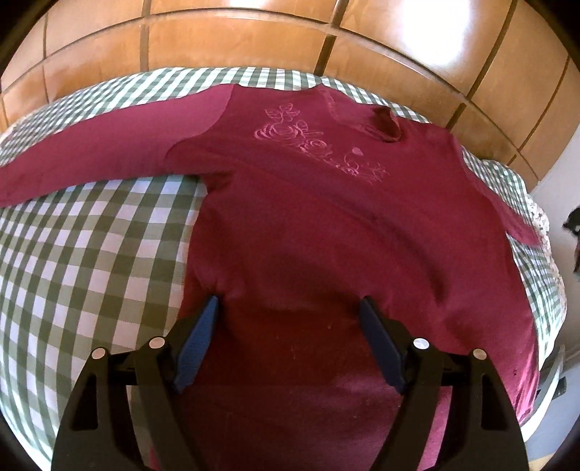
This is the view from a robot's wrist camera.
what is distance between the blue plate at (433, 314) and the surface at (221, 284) no blue plate visible
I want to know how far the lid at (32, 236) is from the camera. not in the image
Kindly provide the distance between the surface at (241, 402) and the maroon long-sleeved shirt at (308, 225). about 10.1 cm
